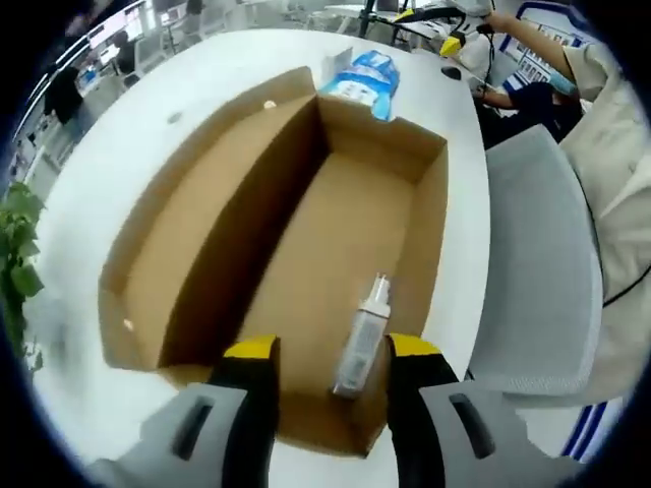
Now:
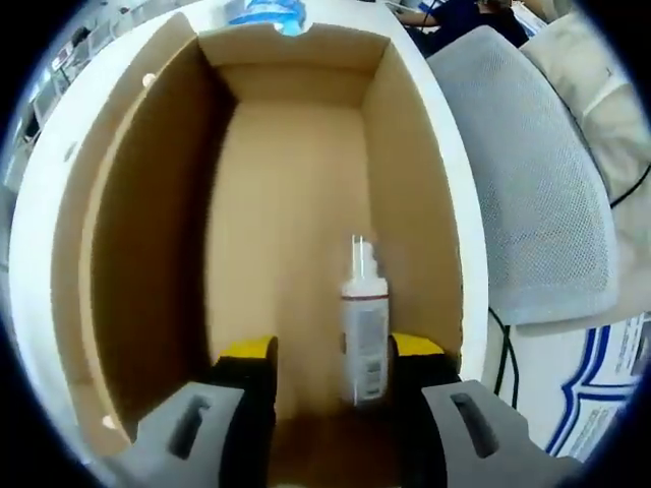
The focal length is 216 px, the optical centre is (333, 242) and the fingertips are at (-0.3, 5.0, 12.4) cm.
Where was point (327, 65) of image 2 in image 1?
[400, 148]
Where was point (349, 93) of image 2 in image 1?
[411, 171]
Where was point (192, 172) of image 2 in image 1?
[285, 192]
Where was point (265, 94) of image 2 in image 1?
[353, 153]
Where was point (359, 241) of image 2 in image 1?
[381, 277]
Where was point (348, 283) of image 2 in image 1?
[365, 301]
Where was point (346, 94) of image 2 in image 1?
[409, 171]
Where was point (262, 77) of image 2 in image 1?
[354, 141]
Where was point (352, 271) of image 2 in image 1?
[370, 294]
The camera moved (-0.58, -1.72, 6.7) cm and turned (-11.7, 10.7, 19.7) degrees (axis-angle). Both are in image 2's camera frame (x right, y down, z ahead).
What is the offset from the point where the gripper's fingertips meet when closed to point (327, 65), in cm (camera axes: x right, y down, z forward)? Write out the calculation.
Match in image 1: (400, 148)
Lens distortion: too large to triangulate
Estimated depth ≈ 13.5 cm
Right of the camera ≈ -0.5 cm
Down from the camera ≈ -14.8 cm
From the fingertips = (right, down, depth) - fingertips = (-0.5, -14.8, 13.5) - (-0.3, 5.0, 12.4) = (-0.2, -19.8, 1.1) cm
Between the fingers? no
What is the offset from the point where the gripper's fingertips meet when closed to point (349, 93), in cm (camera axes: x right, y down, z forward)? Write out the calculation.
Match in image 1: (411, 171)
Lens distortion: too large to triangulate
Estimated depth ≈ 16.9 cm
Right of the camera ≈ 1.5 cm
Down from the camera ≈ -14.3 cm
From the fingertips = (right, down, depth) - fingertips = (1.5, -14.3, 16.9) - (-0.3, 5.0, 12.4) = (1.8, -19.3, 4.5) cm
Between the fingers? no
